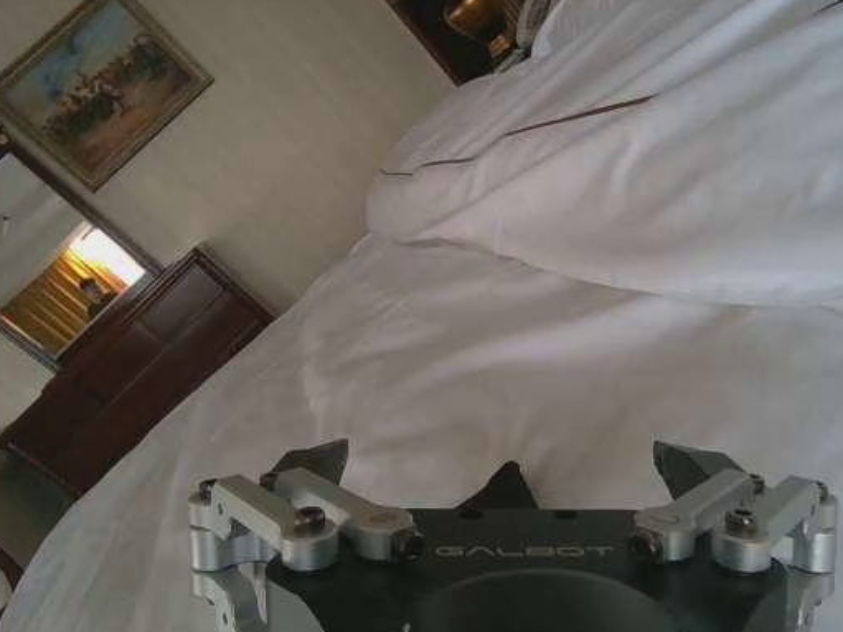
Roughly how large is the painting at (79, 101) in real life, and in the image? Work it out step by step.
Real size ≈ 80.4 cm
Edge pixels: (36, 142), (161, 27)
Apparent size = √((161 - 36)² + (142 - 27)²) = 170 px
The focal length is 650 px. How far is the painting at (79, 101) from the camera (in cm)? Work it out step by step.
Distance = focal length × real size / apparent size = 650 × 80.4 / 170 = 307.4 cm
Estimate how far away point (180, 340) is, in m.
2.901
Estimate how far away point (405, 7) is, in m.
3.344
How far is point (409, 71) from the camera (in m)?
3.522
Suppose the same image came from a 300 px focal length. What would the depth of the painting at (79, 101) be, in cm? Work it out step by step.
Distance = focal length × real size / apparent size = 300 × 80.4 / 170 = 141.9 cm
